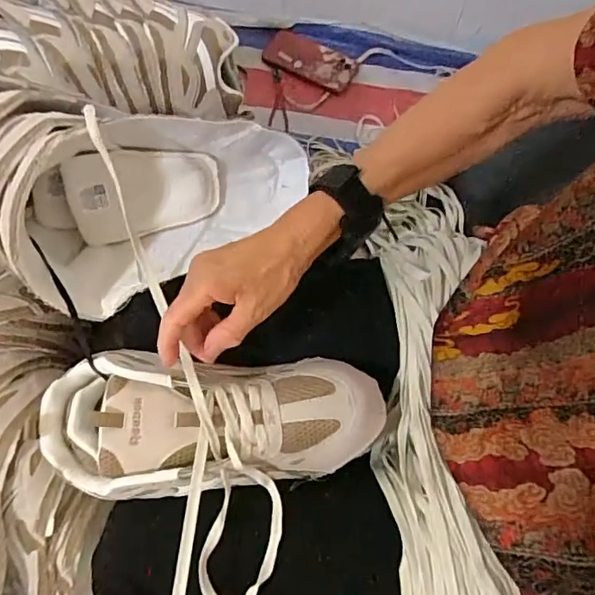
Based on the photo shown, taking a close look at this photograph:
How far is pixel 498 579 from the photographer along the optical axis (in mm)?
371

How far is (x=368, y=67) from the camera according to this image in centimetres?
90.4

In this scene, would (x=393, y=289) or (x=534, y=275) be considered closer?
(x=534, y=275)

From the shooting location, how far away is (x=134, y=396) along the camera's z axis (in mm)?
394

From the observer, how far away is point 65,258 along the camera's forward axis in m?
0.480

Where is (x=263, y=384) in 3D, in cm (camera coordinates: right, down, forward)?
(-2.7, 6.9, 41.7)

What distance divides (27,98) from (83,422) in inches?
10.21

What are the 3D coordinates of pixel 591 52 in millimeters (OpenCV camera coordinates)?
(160, -133, 289)

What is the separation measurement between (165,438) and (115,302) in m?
0.133

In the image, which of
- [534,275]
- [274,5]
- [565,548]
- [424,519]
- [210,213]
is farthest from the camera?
[274,5]

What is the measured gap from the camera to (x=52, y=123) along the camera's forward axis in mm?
397

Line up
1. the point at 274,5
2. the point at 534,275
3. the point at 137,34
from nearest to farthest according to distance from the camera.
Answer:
the point at 534,275 → the point at 137,34 → the point at 274,5

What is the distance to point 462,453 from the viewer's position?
0.368 m

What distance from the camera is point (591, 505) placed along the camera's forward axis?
281 millimetres

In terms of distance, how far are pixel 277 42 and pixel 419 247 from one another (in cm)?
61.7

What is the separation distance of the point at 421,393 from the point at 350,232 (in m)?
0.142

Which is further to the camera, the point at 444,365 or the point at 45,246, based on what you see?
the point at 45,246

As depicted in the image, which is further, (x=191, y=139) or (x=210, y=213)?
(x=210, y=213)

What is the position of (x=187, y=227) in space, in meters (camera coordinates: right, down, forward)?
(-0.102, -0.064, 0.490)

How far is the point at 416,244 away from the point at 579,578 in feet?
0.932

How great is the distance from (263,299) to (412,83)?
69.3cm

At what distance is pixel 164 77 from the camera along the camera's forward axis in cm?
57.9

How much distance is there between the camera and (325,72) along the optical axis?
2.949 feet
